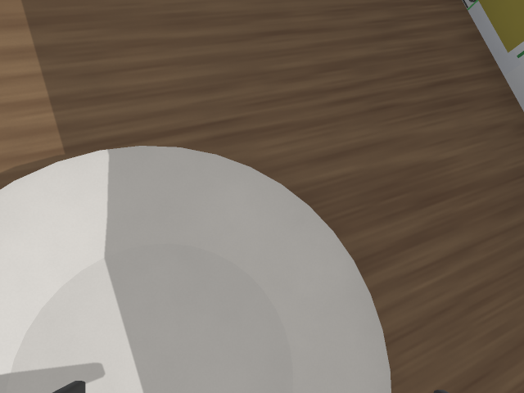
Question: How far is it from the fingertips to the plate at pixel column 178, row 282? Tell me briefly.
Answer: The plate lies roughly 0.087 m from the fingertips.

Question: Say whether the arm needs to shift left or right to align with the spot at pixel column 18, row 55. Use a full sentence.
Answer: In this image, the spot at pixel column 18, row 55 sits on the gripper's left.

Question: Along the direction of approach, how far does the spot at pixel column 18, row 55 lie ahead of the tips? Use a full sentence.
Answer: The spot at pixel column 18, row 55 lies ahead of the gripper tips, along the gripper axis, by 0.089 m.

Question: Is the gripper to the left of the spot at pixel column 472, row 35 in the image? True or false?
Answer: True

Question: Which way and how far, horizontally and vertically, to line the fingers up with the spot at pixel column 488, row 37? Use a full sentence.
Answer: To face the spot at pixel column 488, row 37 head-on, the hand should translate 0.193 m to the right and 0.197 m up.

Question: Is the spot at pixel column 488, row 37 beyond where the jaws end up after a 0.1 m advance along their pointing direction? True or false?
Answer: True

Question: Moving forward 0.5 m along where it's aimed, does the hand stay short of the spot at pixel column 472, row 35? True or false?
Answer: False

